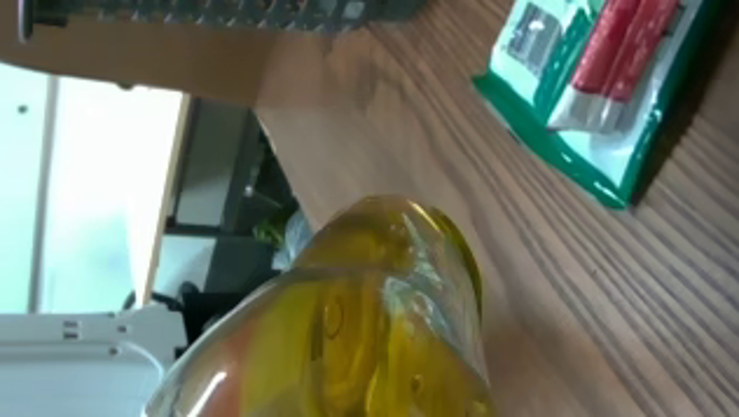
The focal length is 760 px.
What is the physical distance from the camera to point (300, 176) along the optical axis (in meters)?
0.800

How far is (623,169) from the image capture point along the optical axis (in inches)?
13.99

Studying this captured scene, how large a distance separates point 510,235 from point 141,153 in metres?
2.360

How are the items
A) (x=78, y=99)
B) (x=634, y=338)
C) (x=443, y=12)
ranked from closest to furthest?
1. (x=634, y=338)
2. (x=443, y=12)
3. (x=78, y=99)

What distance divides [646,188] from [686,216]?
0.087 feet

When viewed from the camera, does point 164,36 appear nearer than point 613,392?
No

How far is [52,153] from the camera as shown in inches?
99.51

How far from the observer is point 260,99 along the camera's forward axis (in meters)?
0.970

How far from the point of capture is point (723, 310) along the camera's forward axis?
1.022 feet

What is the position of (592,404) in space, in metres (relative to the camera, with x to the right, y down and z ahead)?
(0.108, 0.095, 0.372)

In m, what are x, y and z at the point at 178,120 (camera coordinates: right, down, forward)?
(-0.603, -0.276, 2.372)

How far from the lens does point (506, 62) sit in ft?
1.435

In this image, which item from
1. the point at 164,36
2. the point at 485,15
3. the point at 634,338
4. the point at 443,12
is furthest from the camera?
the point at 164,36

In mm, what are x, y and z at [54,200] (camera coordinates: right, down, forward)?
(-1111, -29, 2614)

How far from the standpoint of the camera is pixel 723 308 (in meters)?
0.312

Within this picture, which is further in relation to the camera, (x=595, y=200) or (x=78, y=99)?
(x=78, y=99)

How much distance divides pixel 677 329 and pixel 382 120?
341mm

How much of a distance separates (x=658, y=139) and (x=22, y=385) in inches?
13.55

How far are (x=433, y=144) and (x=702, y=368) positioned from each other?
0.268 m

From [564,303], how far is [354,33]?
1.267 feet

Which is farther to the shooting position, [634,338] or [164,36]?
[164,36]

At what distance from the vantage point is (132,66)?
0.923 metres

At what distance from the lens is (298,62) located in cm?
84.1
